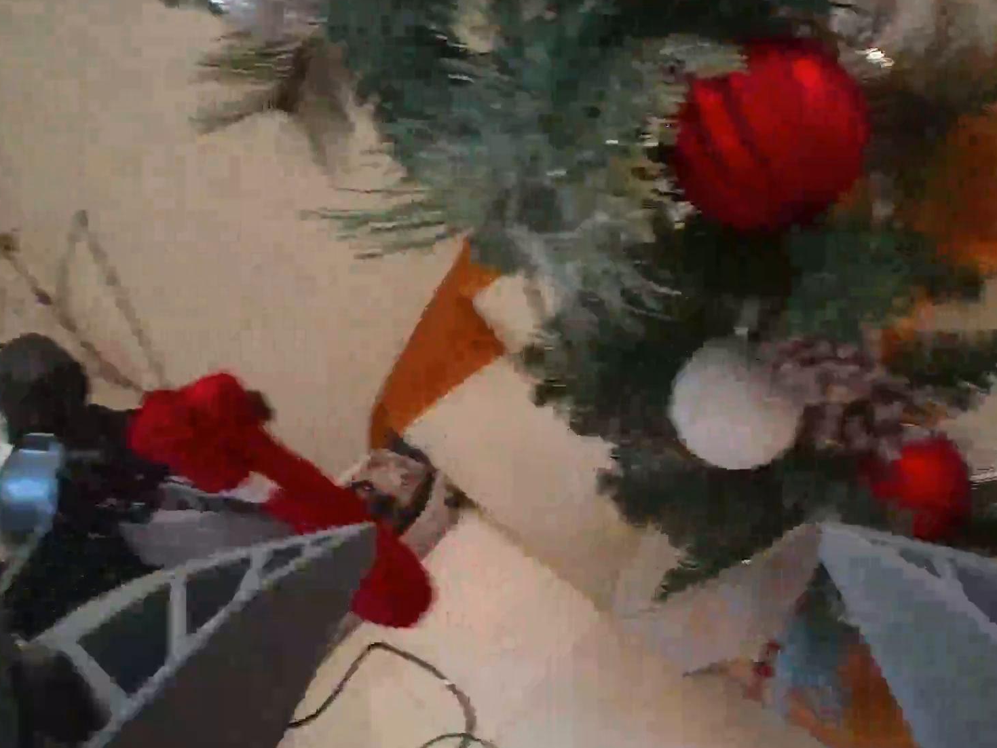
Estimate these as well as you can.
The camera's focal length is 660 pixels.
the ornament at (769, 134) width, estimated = 7.9 cm
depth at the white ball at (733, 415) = 31.9 cm
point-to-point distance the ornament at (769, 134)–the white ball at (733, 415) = 14.0 cm
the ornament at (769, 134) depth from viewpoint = 22.9 cm
